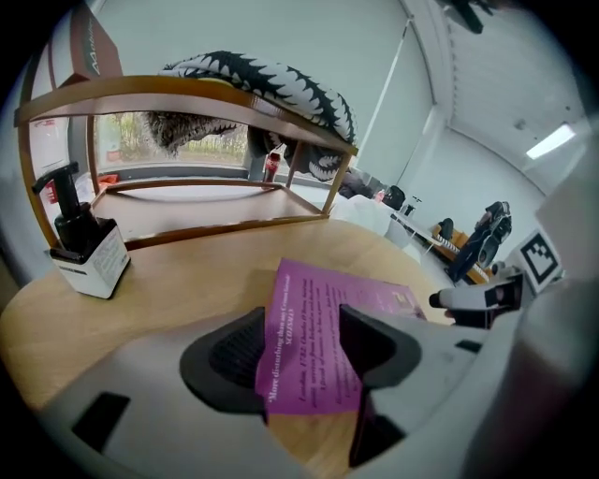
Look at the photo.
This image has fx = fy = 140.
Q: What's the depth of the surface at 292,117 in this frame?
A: 18.2 cm.
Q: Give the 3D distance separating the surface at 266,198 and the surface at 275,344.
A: 44.7 cm.
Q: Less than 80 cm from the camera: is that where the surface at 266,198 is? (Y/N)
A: Y.
